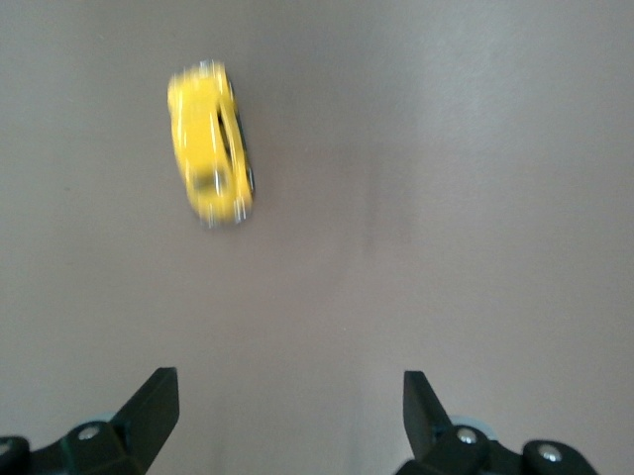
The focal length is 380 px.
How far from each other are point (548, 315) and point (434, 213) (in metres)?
0.101

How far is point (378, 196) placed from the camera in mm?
273

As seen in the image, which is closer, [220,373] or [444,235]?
[444,235]

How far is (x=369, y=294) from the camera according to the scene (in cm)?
27.3

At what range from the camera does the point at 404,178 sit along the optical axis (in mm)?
271

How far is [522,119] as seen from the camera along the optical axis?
25.9 cm

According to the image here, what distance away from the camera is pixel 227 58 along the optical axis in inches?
11.56

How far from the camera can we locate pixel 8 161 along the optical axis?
0.323m

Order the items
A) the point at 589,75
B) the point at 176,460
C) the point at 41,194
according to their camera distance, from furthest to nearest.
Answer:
the point at 41,194
the point at 176,460
the point at 589,75

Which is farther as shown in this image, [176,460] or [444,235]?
[176,460]

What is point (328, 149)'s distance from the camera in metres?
0.280

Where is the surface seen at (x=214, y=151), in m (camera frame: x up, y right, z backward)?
(0.055, -0.066, -0.239)

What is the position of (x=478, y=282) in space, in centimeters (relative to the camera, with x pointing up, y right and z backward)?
(-3.0, 10.9, -26.2)

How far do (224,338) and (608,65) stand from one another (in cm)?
32.7

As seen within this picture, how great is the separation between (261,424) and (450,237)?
0.194 metres

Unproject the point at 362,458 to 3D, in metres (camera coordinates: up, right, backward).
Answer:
(-0.157, 0.030, -0.271)

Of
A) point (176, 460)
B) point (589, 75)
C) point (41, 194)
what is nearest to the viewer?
point (589, 75)

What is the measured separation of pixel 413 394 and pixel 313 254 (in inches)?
6.28

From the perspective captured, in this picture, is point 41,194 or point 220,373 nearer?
point 220,373

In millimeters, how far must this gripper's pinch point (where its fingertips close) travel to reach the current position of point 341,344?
116

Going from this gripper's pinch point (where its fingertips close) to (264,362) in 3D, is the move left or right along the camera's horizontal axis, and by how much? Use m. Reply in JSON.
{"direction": "left", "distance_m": 0.030}

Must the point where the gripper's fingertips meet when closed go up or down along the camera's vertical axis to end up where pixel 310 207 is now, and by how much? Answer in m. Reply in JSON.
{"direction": "up", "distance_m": 0.083}

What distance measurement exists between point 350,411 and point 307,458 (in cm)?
4.8

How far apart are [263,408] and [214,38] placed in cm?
28.5

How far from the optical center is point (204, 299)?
0.957 ft

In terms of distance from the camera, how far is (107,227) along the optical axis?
307mm

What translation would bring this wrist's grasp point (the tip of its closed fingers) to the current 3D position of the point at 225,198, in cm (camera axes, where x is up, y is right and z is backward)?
(8.7, -5.1, -8.9)
